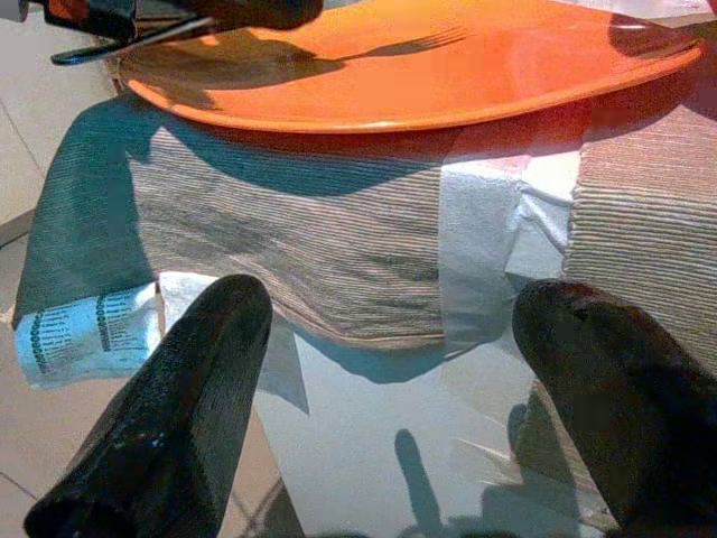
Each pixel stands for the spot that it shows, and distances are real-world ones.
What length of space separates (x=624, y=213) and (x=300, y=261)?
110 mm

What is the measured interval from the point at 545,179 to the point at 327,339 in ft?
0.38

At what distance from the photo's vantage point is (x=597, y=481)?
0.254 ft

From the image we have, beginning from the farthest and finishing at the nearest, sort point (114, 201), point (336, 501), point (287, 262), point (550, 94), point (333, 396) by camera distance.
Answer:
point (336, 501), point (333, 396), point (114, 201), point (287, 262), point (550, 94)

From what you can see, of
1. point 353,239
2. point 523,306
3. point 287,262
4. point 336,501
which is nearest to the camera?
point 523,306

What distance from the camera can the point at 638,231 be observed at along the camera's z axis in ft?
0.37

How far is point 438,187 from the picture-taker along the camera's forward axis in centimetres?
13.3

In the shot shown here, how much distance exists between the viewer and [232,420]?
7.6 centimetres

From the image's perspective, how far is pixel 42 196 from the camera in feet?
0.76

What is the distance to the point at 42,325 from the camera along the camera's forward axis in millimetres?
245

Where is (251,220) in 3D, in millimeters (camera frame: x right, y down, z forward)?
(-41, -18, 180)

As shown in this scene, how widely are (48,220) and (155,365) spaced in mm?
212

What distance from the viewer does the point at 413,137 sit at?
0.462 ft

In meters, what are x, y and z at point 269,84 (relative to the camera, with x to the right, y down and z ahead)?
(-0.033, -0.070, 0.177)

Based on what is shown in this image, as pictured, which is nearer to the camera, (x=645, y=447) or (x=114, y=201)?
(x=645, y=447)

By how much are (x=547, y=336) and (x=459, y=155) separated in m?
0.07

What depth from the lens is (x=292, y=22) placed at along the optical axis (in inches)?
7.28

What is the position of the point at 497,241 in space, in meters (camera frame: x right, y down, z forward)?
(0.042, -0.007, 0.133)

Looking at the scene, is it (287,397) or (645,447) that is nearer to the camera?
(645,447)

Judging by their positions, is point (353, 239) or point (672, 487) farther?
point (353, 239)

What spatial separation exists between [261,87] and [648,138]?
13.1 cm

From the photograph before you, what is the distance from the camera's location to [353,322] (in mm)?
182

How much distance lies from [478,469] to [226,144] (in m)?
0.21
